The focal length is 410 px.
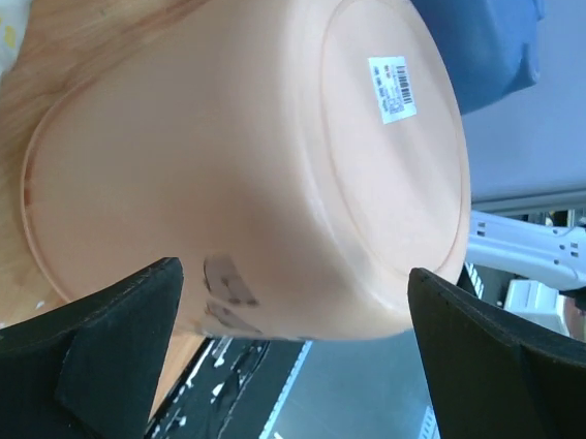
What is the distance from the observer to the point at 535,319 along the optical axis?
3.183m

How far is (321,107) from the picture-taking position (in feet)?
0.536

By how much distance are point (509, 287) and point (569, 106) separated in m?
3.500

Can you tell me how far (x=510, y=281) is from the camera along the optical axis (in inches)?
143.82

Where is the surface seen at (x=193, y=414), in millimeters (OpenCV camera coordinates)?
(-94, 186, 381)

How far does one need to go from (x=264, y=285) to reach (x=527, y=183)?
0.674m

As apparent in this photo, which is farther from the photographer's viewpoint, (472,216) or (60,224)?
(472,216)

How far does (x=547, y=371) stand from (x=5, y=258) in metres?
0.330

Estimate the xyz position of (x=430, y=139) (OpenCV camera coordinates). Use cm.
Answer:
(8.0, -4.6, 23.3)

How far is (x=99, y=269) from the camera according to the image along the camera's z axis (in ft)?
0.837

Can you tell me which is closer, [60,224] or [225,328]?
[225,328]

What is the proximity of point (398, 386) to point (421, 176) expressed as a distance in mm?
530

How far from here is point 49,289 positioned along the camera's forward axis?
30.3 centimetres

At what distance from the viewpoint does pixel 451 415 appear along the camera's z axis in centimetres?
10.6

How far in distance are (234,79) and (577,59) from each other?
0.575m

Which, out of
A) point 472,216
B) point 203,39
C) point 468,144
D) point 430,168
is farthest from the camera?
point 468,144

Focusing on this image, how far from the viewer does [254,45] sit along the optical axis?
0.158 meters

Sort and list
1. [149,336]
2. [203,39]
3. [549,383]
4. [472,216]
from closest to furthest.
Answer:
[549,383] → [149,336] → [203,39] → [472,216]

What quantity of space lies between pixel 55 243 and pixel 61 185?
0.046 meters

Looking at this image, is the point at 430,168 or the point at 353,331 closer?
the point at 353,331

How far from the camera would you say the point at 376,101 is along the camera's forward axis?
0.194m

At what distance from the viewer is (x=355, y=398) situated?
1.843 ft

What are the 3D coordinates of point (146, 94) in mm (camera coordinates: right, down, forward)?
(-73, -62, 200)
